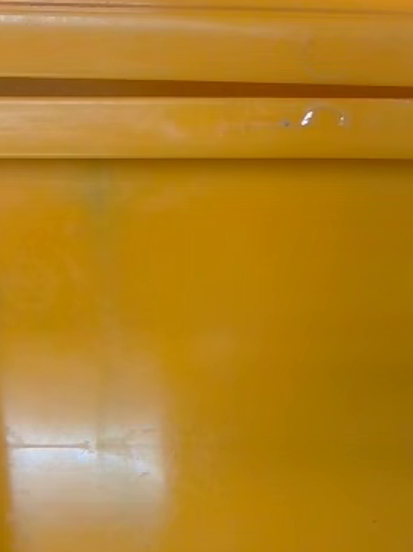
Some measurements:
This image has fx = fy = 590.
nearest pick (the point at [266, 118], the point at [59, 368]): the point at [266, 118]
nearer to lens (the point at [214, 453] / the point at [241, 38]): the point at [241, 38]
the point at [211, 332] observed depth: 24.2 cm
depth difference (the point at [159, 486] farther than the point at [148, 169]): 5.1 cm
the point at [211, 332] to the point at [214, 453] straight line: 6.1 cm
